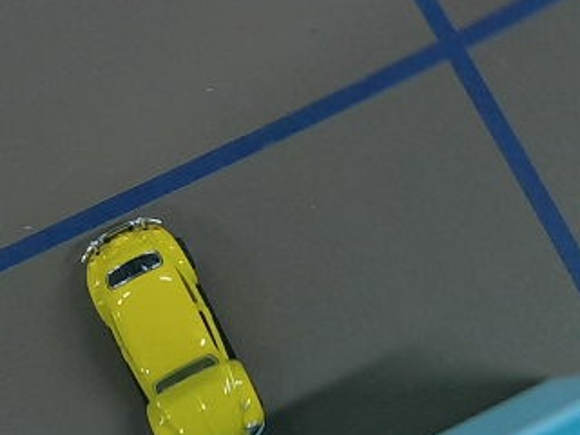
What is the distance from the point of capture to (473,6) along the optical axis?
419 mm

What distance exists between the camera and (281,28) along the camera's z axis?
1.353ft

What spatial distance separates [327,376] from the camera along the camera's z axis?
387mm

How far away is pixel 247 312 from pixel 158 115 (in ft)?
0.34

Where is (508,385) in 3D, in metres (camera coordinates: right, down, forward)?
(0.098, 0.076, 0.392)

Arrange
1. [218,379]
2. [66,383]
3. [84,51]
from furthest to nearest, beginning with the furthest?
1. [84,51]
2. [66,383]
3. [218,379]

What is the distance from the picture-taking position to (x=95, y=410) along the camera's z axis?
38.0cm

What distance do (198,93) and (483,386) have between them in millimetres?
191

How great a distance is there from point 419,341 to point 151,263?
12.9cm

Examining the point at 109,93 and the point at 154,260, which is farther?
the point at 109,93

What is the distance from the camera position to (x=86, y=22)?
16.06 inches

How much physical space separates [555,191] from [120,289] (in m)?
0.21

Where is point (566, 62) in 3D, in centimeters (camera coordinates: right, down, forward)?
(13.1, -7.4, 41.7)

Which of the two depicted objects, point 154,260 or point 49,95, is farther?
point 49,95

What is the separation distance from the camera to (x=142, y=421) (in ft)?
1.25

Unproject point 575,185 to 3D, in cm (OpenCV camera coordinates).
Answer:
(13.3, -1.5, 40.8)

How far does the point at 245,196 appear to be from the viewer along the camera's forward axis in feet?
1.31

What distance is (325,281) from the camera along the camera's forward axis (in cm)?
39.4

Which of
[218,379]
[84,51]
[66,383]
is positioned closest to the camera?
[218,379]

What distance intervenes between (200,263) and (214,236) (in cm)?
1.5

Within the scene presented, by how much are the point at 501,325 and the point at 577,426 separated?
55 mm

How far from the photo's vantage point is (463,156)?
406mm

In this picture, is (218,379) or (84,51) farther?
(84,51)
